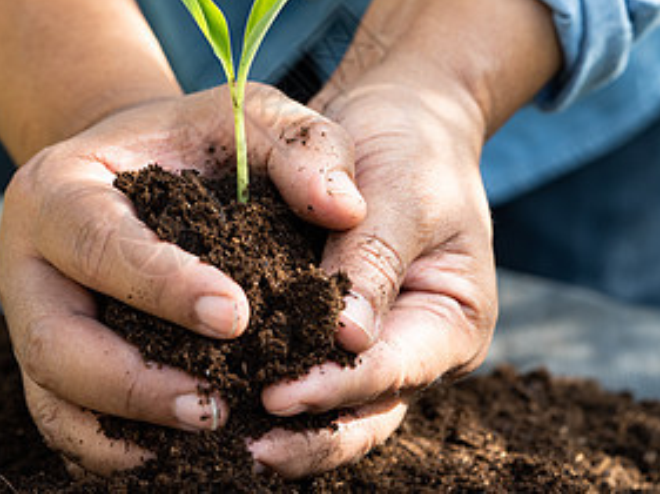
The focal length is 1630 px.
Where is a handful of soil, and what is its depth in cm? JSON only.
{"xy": [268, 290], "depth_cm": 50.3}
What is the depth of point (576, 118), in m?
0.778
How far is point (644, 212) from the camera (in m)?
0.874
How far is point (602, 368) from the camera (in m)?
0.707
